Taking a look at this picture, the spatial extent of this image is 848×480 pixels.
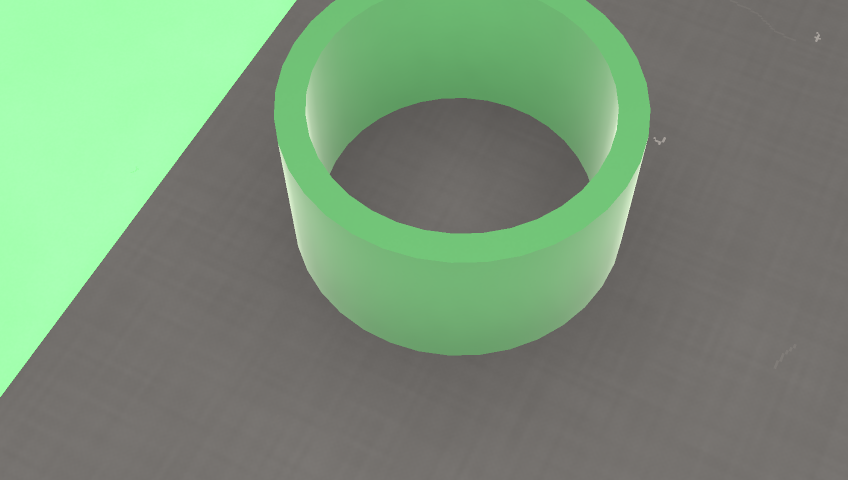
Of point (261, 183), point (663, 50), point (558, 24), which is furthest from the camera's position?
point (663, 50)

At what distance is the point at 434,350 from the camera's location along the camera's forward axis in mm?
304

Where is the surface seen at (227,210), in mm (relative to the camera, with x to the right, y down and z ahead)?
(-55, -8, 329)

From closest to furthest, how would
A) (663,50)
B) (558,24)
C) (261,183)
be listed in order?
1. (558,24)
2. (261,183)
3. (663,50)

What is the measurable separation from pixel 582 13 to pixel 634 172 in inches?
1.96

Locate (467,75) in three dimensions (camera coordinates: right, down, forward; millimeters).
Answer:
(12, -47, 339)

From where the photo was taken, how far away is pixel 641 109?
28.6 cm

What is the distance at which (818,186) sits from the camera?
332 mm

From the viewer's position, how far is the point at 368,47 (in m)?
0.316

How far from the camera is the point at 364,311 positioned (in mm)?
300

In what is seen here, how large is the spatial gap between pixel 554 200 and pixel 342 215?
0.265ft

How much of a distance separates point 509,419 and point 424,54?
10.4cm

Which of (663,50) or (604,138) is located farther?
(663,50)

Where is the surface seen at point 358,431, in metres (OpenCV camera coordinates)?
(-0.016, 0.048, 0.295)

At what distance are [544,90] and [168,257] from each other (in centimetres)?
11.3

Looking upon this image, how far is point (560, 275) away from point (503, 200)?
0.171 ft

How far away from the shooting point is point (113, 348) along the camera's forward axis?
30.8cm

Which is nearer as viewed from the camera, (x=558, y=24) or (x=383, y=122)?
(x=558, y=24)

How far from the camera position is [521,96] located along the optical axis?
34.0 cm

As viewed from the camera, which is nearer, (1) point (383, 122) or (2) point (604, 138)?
(2) point (604, 138)

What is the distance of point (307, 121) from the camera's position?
0.291 meters

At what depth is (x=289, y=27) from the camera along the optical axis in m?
0.363

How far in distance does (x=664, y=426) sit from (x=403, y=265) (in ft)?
0.264
